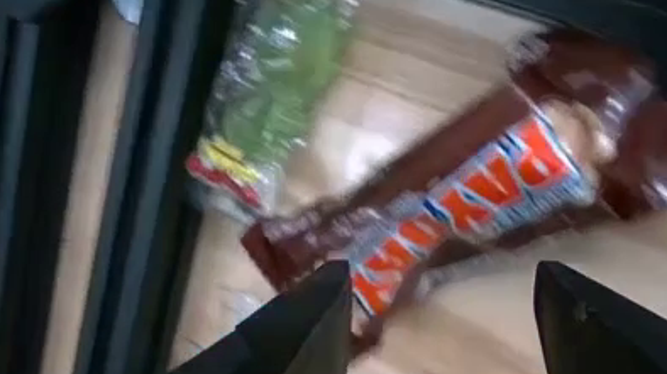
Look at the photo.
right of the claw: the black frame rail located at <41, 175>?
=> no
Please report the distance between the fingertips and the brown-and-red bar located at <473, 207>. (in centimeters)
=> 1.8 cm
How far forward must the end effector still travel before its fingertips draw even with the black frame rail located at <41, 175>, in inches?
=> 2.6 in
